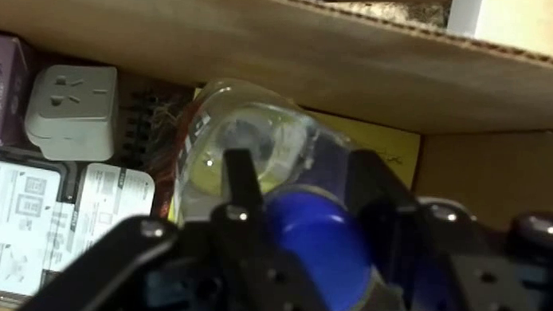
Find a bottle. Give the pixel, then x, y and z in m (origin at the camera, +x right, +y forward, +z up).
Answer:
[317,238], at (0.010, 0.148, -0.020)

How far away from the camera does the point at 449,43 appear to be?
0.144 meters

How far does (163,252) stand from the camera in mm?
113

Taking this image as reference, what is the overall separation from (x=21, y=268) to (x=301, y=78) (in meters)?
0.220

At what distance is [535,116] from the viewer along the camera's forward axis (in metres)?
0.218

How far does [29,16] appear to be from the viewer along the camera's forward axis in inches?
9.30

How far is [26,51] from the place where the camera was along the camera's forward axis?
32.7 centimetres

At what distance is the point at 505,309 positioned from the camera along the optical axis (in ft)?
0.313

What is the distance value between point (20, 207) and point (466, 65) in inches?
11.17

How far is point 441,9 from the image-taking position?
1.346ft

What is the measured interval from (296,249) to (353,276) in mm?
16

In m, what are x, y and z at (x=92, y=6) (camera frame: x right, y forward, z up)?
(-0.061, 0.188, 0.050)

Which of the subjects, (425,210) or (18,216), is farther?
(18,216)

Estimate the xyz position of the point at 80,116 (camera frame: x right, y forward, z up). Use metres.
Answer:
(-0.111, 0.320, 0.022)

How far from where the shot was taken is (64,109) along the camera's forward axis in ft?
1.053

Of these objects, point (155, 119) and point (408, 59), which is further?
point (155, 119)

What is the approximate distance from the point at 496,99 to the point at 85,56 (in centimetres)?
23.7

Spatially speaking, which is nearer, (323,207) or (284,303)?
(284,303)
